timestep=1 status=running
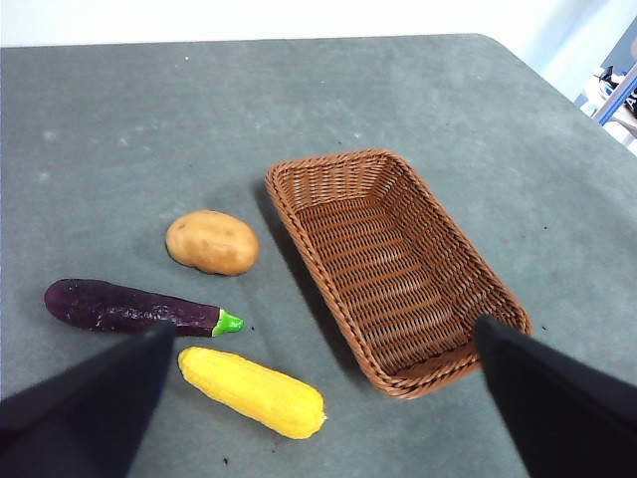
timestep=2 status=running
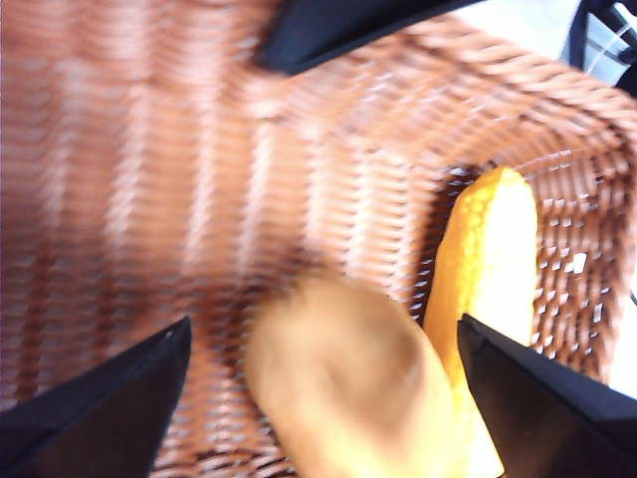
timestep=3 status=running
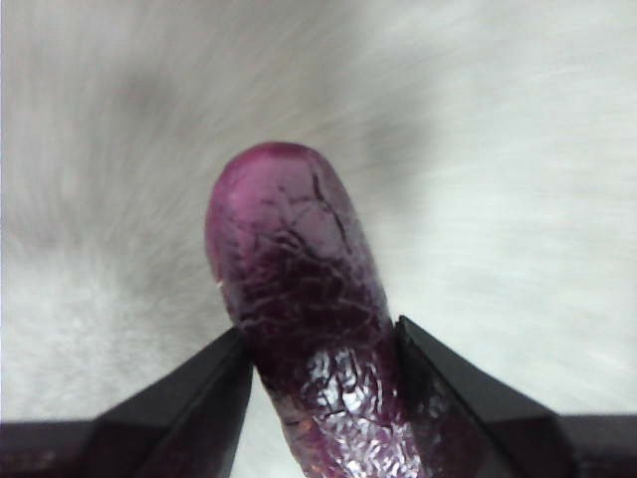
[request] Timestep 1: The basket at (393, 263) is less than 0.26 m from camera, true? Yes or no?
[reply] No.
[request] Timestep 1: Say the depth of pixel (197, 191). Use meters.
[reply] 0.546 m.
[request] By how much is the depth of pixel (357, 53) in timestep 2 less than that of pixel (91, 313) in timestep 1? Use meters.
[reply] 0.240 m.
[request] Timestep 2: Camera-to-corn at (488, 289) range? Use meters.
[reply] 0.191 m.
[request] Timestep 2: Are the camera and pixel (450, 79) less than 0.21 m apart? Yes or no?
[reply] Yes.
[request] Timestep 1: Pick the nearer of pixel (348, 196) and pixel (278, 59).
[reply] Pixel (348, 196).
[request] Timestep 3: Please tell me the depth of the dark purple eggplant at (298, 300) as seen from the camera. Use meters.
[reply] 0.100 m.
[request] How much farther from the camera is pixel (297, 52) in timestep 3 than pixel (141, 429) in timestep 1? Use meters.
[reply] 0.051 m.
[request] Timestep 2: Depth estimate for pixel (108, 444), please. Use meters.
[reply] 0.088 m.
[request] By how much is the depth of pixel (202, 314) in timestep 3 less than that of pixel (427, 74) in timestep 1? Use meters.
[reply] 0.713 m.
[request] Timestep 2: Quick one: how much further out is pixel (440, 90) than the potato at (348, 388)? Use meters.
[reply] 0.028 m.
